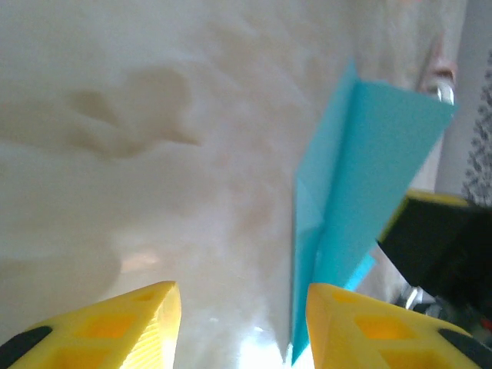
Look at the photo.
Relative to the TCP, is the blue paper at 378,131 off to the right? yes
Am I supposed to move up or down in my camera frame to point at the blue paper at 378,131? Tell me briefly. Head up to aim at the blue paper at 378,131.
